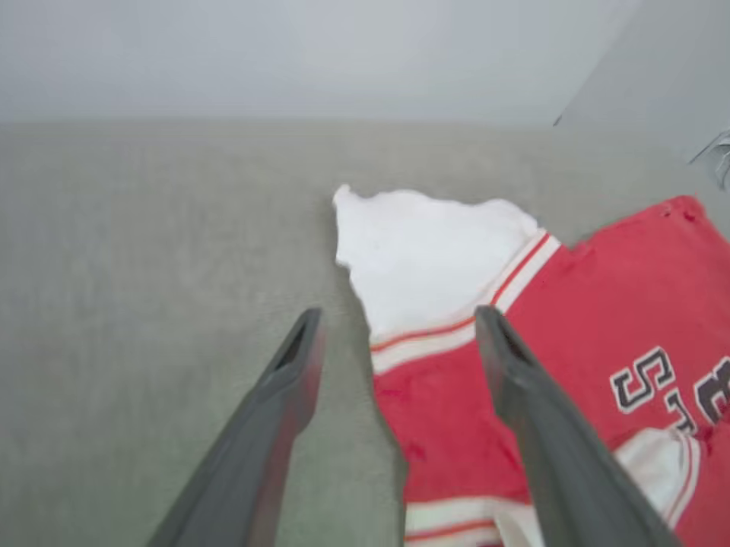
Q: Work out which of the surface at (193,450) and the surface at (246,215) is closer to the camera.
A: surface at (193,450)
Q: What depth would a depth sensor at the camera report for the surface at (88,62) (centimeters)? Round it. Number only.
A: 33
Q: In this picture, how far from the camera is the surface at (275,55) (centimeters)? Round it. Number only.
A: 38
